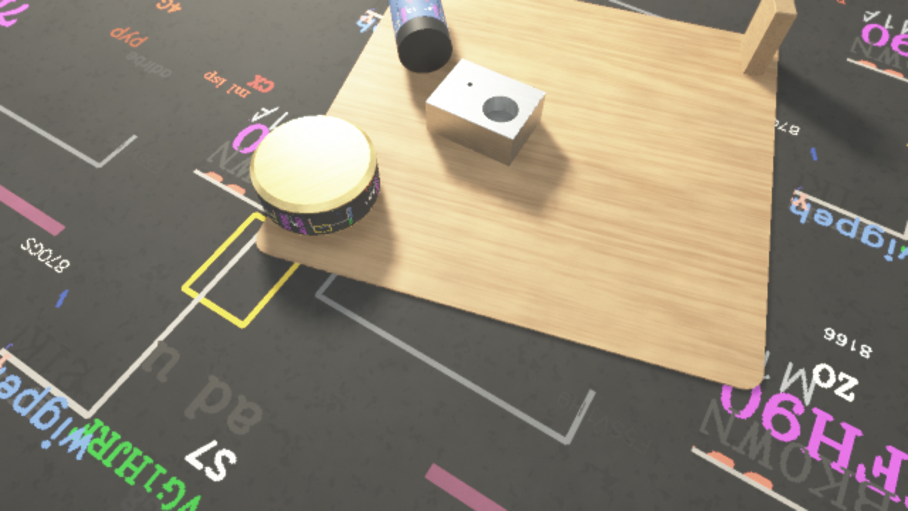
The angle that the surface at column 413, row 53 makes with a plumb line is 0 deg.
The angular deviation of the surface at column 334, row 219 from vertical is 0 deg.
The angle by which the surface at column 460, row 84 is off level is 1 deg.
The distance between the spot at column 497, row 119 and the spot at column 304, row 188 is 6.1 in.
